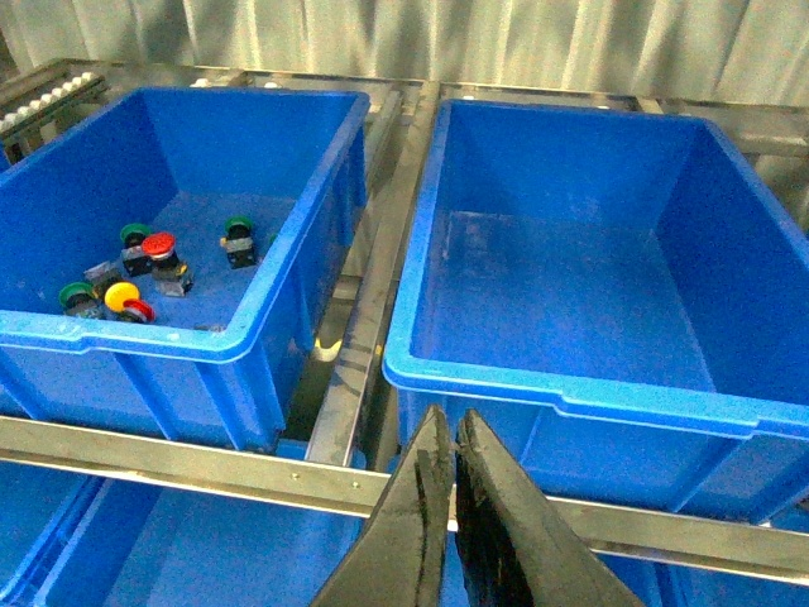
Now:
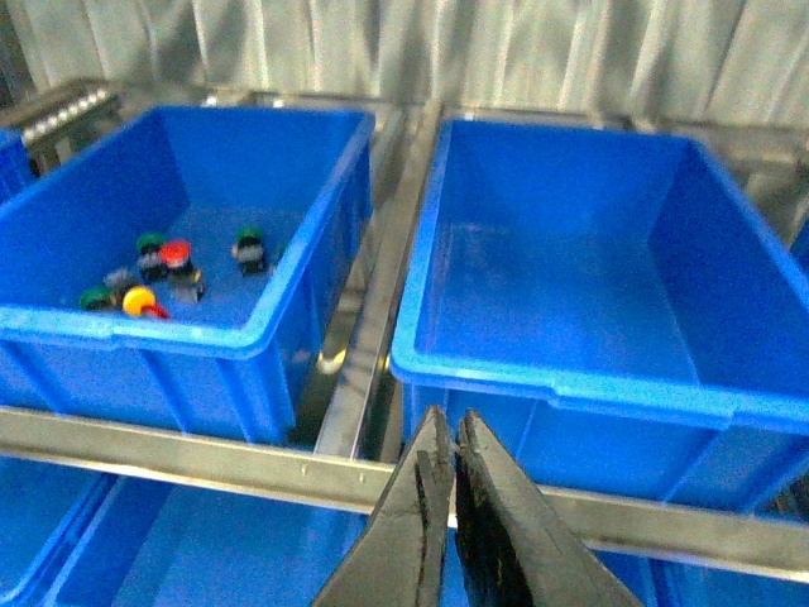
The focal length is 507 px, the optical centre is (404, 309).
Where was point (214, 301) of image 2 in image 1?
[201, 295]
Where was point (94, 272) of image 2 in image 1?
[75, 263]
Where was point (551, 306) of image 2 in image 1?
[555, 298]
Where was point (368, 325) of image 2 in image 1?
[363, 319]
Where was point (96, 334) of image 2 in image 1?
[66, 337]
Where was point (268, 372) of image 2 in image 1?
[254, 374]
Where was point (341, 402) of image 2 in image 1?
[334, 404]
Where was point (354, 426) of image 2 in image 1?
[348, 429]
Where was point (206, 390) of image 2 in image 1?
[188, 393]
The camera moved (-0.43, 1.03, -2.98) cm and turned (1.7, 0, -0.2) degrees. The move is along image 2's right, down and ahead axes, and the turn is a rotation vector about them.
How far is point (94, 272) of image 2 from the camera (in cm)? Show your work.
In image 1: (75, 263)
Lens distortion: small
With the camera's turn undone = (75, 263) rotated by (-1.7, 0, 0.2) degrees = (76, 277)
Shift in x = 76 - 94 = -18 px
Pixels from centre = 76 - 404 = -328 px
Depth = (focal length * move right - pixels from centre * move ahead) / shift = (507 * (-0.43) - (-328) * (-2.98)) / (-18) = (-218.01 - 977.44) / (-18) = -1195.45 / (-18) = 66.4 cm
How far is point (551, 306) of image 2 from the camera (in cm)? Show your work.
In image 1: (555, 298)
Lens distortion: small
With the camera's turn undone = (555, 298) rotated by (-1.7, 0, 0.2) degrees = (555, 314)
Shift in y = 314 - 306 = 8 px, too small to triangulate
Estimated depth ≈ 67.2 cm
